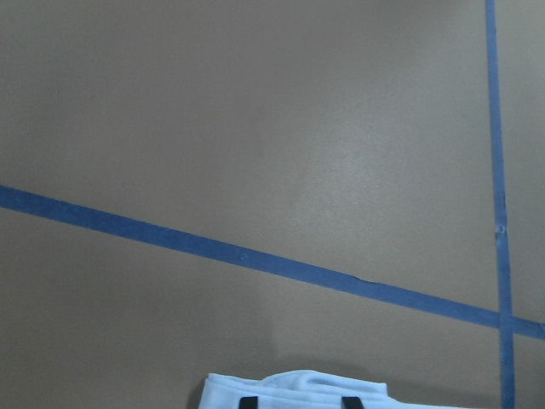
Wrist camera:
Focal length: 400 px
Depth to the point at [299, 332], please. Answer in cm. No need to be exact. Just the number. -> 20
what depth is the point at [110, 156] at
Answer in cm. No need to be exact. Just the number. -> 20
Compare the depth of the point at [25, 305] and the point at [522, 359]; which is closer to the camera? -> point at [25, 305]
